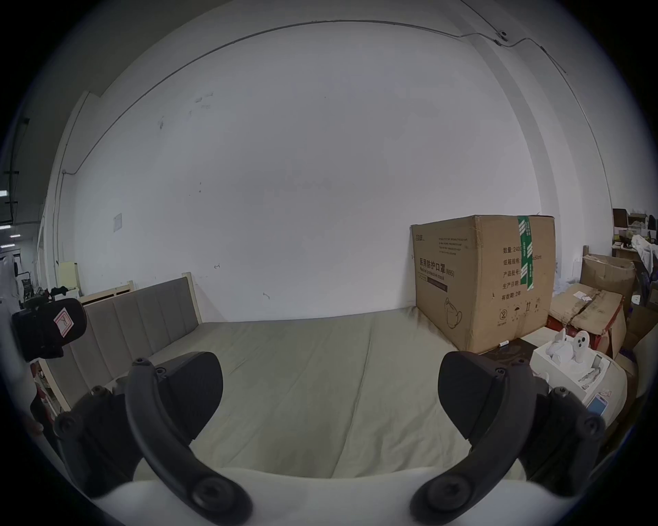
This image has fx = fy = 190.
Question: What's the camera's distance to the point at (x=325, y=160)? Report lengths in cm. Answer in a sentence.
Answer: Its depth is about 107.6 cm.

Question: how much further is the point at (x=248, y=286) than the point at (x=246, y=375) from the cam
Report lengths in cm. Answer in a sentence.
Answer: Depth difference is 57.3 cm.

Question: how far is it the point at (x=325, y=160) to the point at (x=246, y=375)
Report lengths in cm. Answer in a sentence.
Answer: It's about 117.9 cm.

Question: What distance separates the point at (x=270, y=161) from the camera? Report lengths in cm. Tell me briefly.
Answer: About 109.1 cm.

